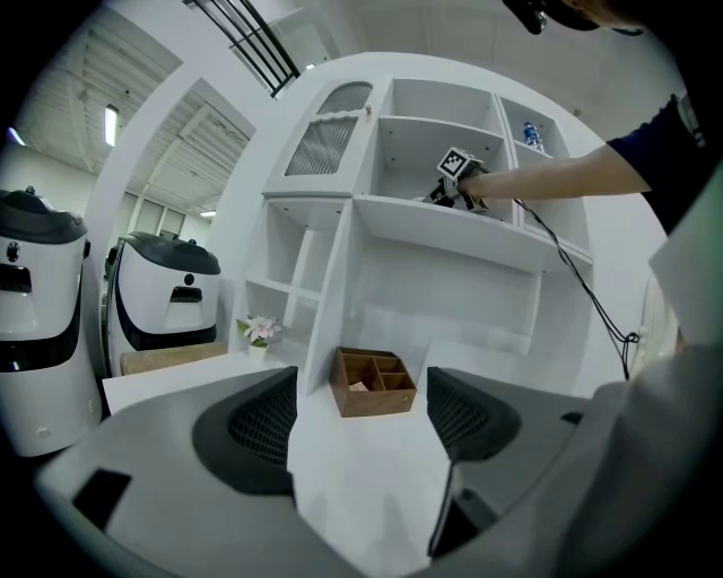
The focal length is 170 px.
> dist the wooden box near <373, 383> to the spot at pixel <350, 410>? (in cm) A rough figure will do.
10
> dist the spot at pixel <493, 221> to the spot at pixel <355, 201>? (in cm) A rough figure will do.
33
> dist the spot at pixel <245, 367> to the spot at pixel <380, 385>? (in cm) A rough figure will do.
37
> dist the spot at pixel <423, 159> to the spot at pixel <255, 211>? (in cm) A rough figure will do.
100
